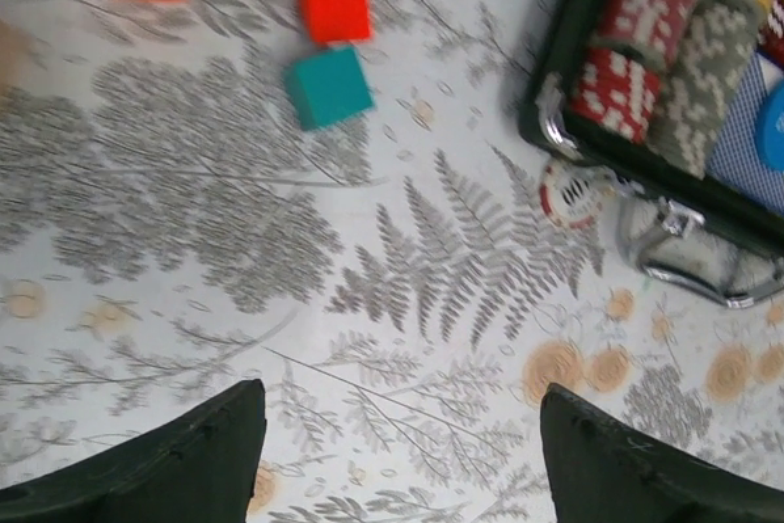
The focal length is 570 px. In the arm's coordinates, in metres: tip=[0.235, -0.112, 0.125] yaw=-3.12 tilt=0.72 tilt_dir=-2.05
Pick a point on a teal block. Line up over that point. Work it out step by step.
Teal block: pixel (324, 81)
Going straight down, the gripper lands at: (299, 301)
Gap right in the picture ≈ 0.008 m
Gap up in the picture ≈ 0.089 m
Picture right, in the arm's axes = (cos(yaw), sin(yaw)) = (cos(-3.12), sin(-3.12)) = (-1.000, -0.022)
Picture up, in the arm's axes = (-sin(yaw), cos(yaw)) = (0.022, -1.000)
Move = gap right × picture right + gap up × picture up = 0.008 × (-1.000, -0.022) + 0.089 × (0.022, -1.000) = (-0.006, -0.089) m
New position = tip + move = (0.235, -0.112) + (-0.006, -0.089) = (0.229, -0.201) m
Distance to move = √((-0.006)² + (-0.089)²) = 0.089 m
Lined up before the move (within 0.02 m)? 0.089 ≥ 0.02, so no
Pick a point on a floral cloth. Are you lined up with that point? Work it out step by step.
Floral cloth: pixel (127, 248)
Going straight down, the gripper lands at: (299, 301)
Gap right in the picture ≈ -0.067 m
Gap up in the picture ≈ 0.027 m
Picture right, in the arm's axes = (cos(yaw), sin(yaw)) = (cos(-3.12), sin(-3.12)) = (-1.000, -0.022)
Picture up, in the arm's axes = (-sin(yaw), cos(yaw)) = (0.022, -1.000)
Move = gap right × picture right + gap up × picture up = -0.067 × (-1.000, -0.022) + 0.027 × (0.022, -1.000) = (0.068, -0.026) m
New position = tip + move = (0.235, -0.112) + (0.068, -0.026) = (0.303, -0.138) m
Distance to move = √(0.068² + (-0.026)²) = 0.073 m
Lined up (within 0.02 m)? 0.073 ≥ 0.02, so no
